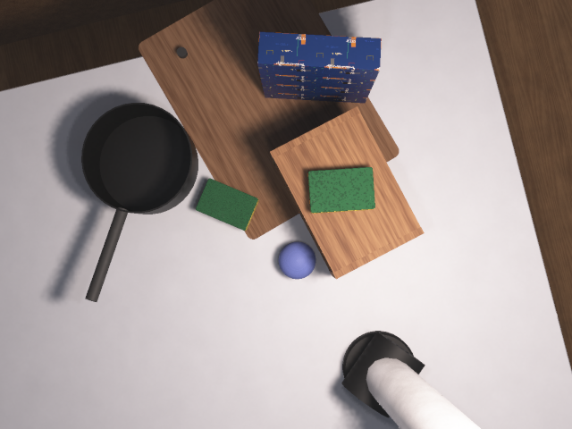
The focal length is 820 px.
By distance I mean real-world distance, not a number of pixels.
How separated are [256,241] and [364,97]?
0.341m

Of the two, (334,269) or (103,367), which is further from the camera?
(103,367)

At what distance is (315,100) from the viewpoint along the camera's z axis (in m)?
1.593

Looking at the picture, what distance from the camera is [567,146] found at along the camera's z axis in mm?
2348

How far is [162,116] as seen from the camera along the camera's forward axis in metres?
1.575

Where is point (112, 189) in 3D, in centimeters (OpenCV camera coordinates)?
(-33.5, -4.9, 158.9)

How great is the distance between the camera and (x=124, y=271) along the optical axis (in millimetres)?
1586

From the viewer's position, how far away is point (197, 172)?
5.187 feet

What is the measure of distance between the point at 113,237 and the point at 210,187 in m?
0.207

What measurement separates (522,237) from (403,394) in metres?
0.496

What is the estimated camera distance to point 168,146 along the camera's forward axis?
1.591 m

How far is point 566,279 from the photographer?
2331mm

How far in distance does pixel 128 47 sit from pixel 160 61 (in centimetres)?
82.6

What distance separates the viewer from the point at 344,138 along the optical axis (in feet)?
4.604

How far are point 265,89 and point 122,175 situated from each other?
32.6cm

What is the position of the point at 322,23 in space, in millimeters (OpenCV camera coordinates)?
(71, -372, 1601)

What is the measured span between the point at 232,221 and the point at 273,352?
0.265 m

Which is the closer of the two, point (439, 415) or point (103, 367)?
point (439, 415)

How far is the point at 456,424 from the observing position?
1.053 m

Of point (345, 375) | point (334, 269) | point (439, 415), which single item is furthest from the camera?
point (345, 375)

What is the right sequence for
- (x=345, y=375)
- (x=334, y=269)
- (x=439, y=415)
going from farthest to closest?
(x=345, y=375) → (x=334, y=269) → (x=439, y=415)

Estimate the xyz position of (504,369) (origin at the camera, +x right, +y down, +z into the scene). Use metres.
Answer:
(0.418, 0.296, 1.566)
